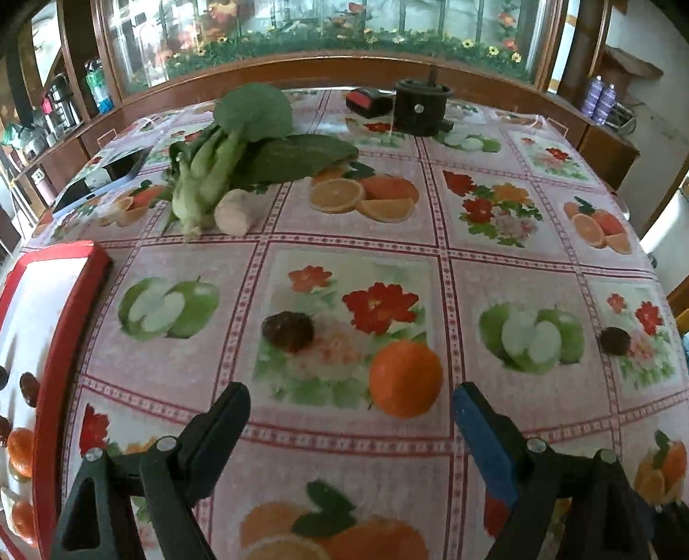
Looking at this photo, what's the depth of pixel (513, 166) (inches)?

approx. 10.1in

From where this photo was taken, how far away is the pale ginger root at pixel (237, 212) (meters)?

approx. 0.179m

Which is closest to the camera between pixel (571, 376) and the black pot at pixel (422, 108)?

pixel (571, 376)

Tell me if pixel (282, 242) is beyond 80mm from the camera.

yep

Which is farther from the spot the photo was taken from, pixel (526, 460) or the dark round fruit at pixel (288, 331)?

the dark round fruit at pixel (288, 331)

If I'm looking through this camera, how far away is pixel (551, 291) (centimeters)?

approx. 16.5cm

